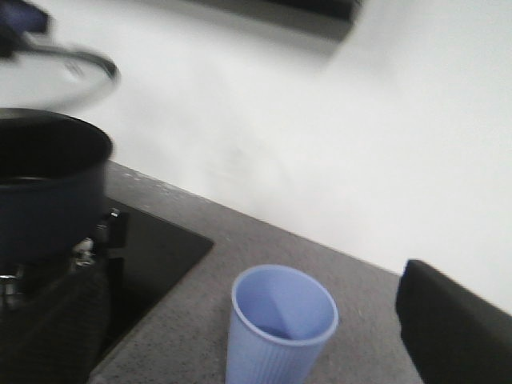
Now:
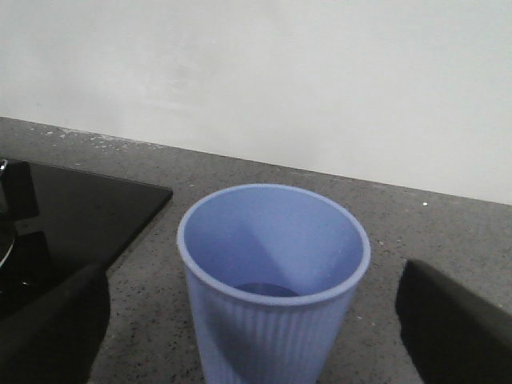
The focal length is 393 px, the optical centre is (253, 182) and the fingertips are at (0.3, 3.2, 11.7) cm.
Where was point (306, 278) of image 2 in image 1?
[299, 329]
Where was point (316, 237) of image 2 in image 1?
[309, 304]
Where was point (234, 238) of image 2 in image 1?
[261, 297]
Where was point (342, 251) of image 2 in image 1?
[322, 316]
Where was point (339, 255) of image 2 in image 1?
[320, 318]
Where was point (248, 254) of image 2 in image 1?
[267, 308]
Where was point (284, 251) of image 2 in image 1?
[288, 310]
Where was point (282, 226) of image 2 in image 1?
[290, 295]
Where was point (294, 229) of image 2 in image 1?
[297, 298]
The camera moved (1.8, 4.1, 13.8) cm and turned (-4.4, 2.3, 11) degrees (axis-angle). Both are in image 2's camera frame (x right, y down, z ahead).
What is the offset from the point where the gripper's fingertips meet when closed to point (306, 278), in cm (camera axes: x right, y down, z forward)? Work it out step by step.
Same point in image 1: (299, 329)
Lens distortion: small
Corrected for the turn = (299, 329) rotated by (4.4, -2.3, -11) degrees = (306, 285)
Parallax in y = 285 - 278 = 7 px, too small to triangulate
Depth by eye ≈ 21.0 cm
Right of the camera = (x - centre x) × depth / focal length = (306 - 253) × 21.0 / 393 = 2.8 cm
Down from the camera = (y - centre y) × depth / focal length = (278 - 182) × 21.0 / 393 = 5.1 cm
Offset = (right, down, depth) - fingertips = (2.8, 5.1, 21.0) - (0.3, 3.2, 11.7) = (2.5, 1.9, 9.3) cm
Would the fingertips close on that exact spot? no
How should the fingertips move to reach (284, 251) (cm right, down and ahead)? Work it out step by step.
Same point in image 1: (288, 310)
Lens distortion: small, but there's too little parallax to triangulate reliably
Depth by eye ≈ 21.3 cm
Right of the camera = (x - centre x) × depth / focal length = (284 - 253) × 21.3 / 393 = 1.7 cm
Down from the camera = (y - centre y) × depth / focal length = (251 - 182) × 21.3 / 393 = 3.7 cm
Offset = (right, down, depth) - fingertips = (1.7, 3.7, 21.3) - (0.3, 3.2, 11.7) = (1.4, 0.5, 9.6) cm
Would the fingertips close on that exact spot? no
